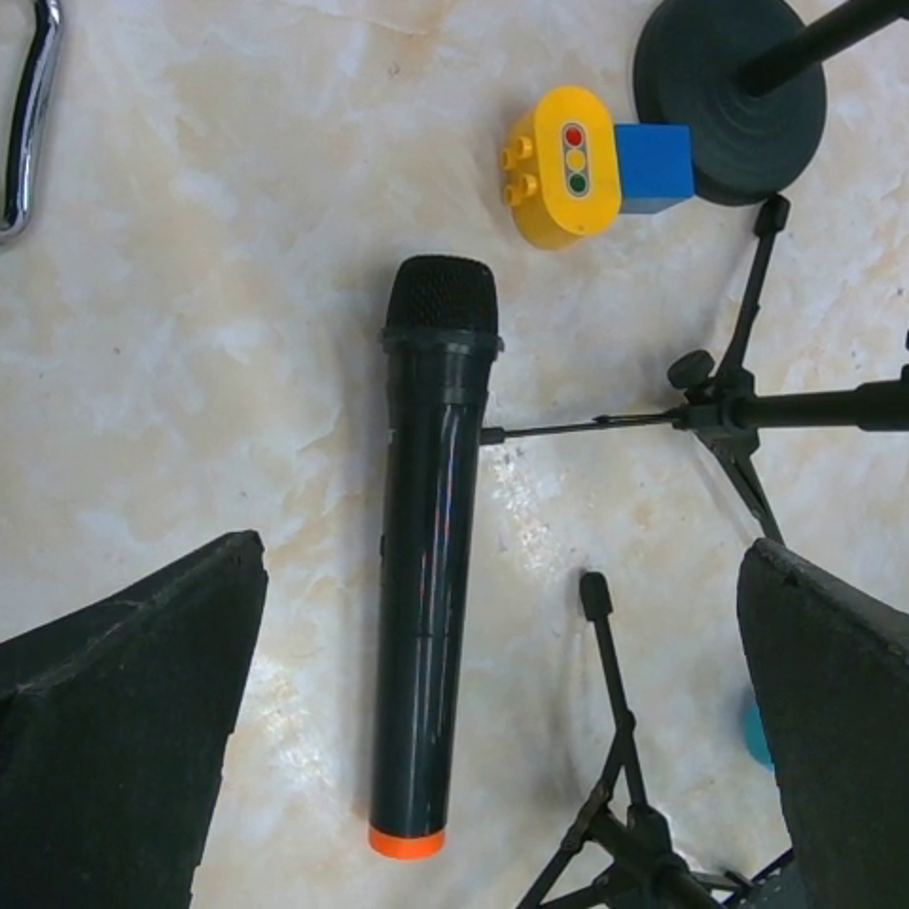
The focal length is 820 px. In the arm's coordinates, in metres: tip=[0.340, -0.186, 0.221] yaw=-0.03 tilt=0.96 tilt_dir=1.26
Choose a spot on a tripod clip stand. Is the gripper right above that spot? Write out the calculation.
Tripod clip stand: at (889, 398)
Spot straight below the gripper: (311, 517)
Offset right in the image ≈ 0.179 m
Offset up in the image ≈ 0.044 m
Image right, in the arm's axes = (cos(yaw), sin(yaw)) = (cos(-0.03), sin(-0.03)) = (1.000, -0.030)
Image up, in the arm's axes = (-sin(yaw), cos(yaw)) = (0.030, 1.000)
Move = offset right * image right + offset up * image up = 0.179 * (1.000, -0.030) + 0.044 * (0.030, 1.000) = (0.180, 0.039) m
Goal = tip + move = (0.340, -0.186) + (0.180, 0.039) = (0.520, -0.147) m
Distance to move = sqrt(0.180^2 + 0.039^2) = 0.184 m
Lined up (within 0.02 m)? 0.184 >= 0.02, so no
